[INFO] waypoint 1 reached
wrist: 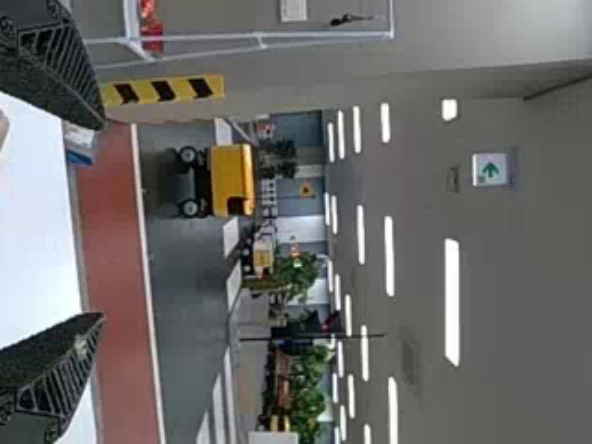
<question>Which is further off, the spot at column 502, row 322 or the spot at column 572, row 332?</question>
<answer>The spot at column 502, row 322.</answer>
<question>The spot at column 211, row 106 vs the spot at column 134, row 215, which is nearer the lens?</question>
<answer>The spot at column 211, row 106.</answer>
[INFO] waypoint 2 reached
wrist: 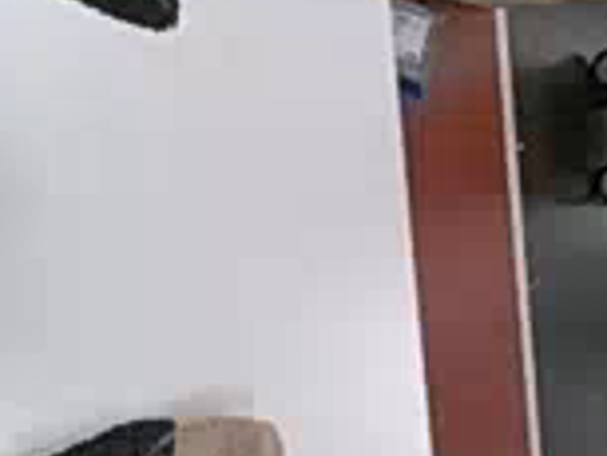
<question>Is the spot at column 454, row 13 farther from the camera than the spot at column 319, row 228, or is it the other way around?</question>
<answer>The spot at column 454, row 13.</answer>
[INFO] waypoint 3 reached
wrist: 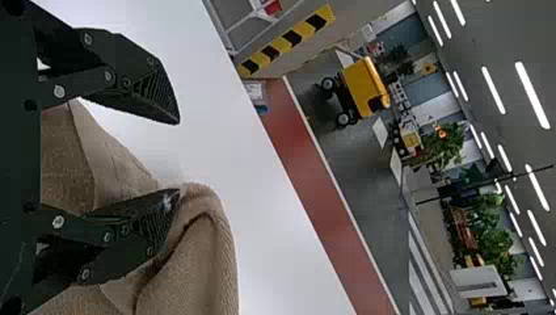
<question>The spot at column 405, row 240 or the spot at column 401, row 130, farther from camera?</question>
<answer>The spot at column 401, row 130.</answer>
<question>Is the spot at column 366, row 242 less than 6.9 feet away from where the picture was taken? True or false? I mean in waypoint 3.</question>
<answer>False.</answer>
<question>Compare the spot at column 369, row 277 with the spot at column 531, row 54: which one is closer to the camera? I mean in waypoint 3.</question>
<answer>The spot at column 369, row 277.</answer>
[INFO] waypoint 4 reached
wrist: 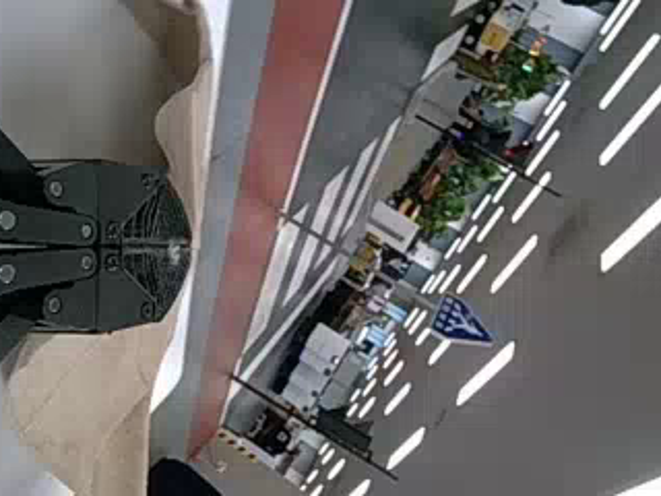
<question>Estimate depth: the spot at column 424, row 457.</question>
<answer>Approx. 19.7 feet.</answer>
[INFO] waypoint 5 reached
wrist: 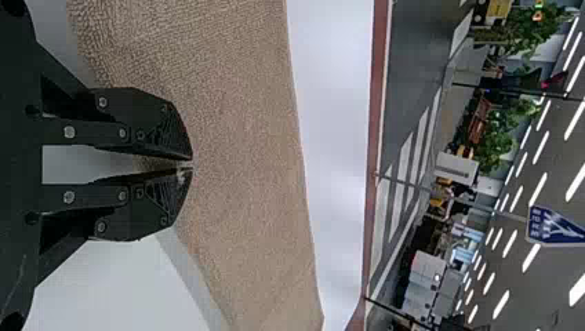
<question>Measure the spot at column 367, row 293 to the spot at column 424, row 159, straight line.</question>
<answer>Approx. 10.2 feet.</answer>
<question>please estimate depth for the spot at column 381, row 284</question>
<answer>Approx. 21.3 feet.</answer>
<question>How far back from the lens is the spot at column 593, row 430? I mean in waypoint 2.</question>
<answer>Approx. 12.6 feet.</answer>
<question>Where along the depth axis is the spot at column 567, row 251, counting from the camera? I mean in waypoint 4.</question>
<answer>Approx. 17.3 feet.</answer>
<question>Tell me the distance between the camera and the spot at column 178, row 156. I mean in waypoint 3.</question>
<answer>Approx. 1.0 feet.</answer>
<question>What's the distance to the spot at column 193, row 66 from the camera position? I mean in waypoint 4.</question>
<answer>Approx. 1.6 feet.</answer>
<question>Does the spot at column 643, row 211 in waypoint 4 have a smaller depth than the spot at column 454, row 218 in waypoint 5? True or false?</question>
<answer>True.</answer>
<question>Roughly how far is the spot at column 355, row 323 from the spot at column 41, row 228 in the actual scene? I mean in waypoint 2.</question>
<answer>Approx. 0.7 feet.</answer>
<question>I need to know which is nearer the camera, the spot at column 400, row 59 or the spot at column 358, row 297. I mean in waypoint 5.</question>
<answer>The spot at column 358, row 297.</answer>
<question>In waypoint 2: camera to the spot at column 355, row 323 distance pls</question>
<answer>Approx. 1.6 feet.</answer>
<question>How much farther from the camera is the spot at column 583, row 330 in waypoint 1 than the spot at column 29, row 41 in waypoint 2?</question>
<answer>6.7 feet.</answer>
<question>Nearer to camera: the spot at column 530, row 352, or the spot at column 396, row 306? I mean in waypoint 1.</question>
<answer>The spot at column 530, row 352.</answer>
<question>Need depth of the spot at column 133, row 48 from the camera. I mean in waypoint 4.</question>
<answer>Approx. 1.4 feet.</answer>
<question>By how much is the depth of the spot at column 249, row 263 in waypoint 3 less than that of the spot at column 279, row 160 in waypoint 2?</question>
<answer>0.4 feet.</answer>
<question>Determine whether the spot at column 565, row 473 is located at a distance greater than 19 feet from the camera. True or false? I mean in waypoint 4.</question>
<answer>False.</answer>
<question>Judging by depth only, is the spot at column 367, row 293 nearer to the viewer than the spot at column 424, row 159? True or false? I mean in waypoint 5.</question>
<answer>True.</answer>
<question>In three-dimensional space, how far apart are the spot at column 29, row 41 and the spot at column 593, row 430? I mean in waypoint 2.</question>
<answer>Approx. 12.9 feet.</answer>
